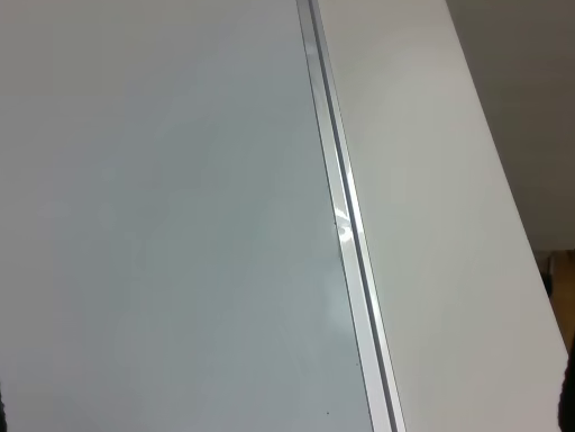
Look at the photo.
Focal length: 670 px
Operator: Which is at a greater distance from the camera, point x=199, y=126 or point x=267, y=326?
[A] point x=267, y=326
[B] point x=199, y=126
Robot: B
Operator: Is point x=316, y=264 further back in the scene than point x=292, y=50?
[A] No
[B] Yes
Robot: A
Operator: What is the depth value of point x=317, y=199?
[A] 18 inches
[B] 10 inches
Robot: A
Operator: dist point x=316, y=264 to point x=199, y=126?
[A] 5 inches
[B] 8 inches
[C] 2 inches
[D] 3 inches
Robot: A
